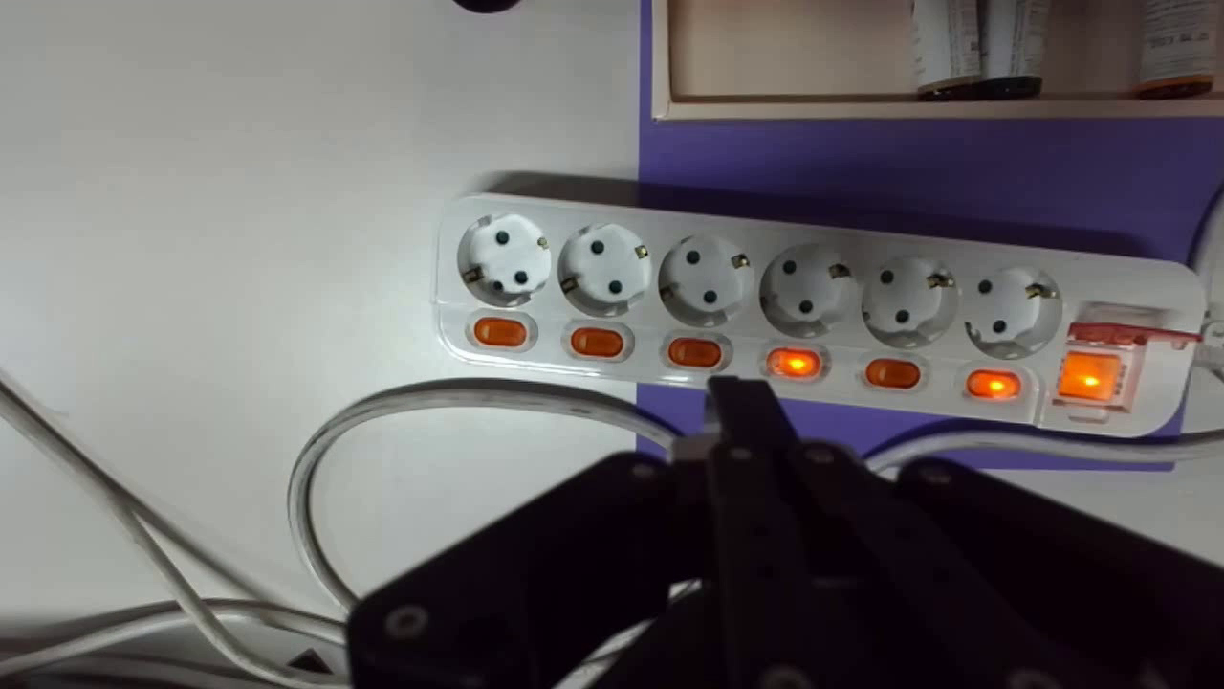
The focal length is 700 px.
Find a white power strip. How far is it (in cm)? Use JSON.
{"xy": [837, 335], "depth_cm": 29.4}
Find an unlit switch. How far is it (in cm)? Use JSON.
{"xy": [695, 352], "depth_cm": 29.8}
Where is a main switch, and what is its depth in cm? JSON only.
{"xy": [1091, 376], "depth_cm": 29.2}
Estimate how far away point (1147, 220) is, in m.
0.315
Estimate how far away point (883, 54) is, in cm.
30.3
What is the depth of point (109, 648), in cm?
38.3
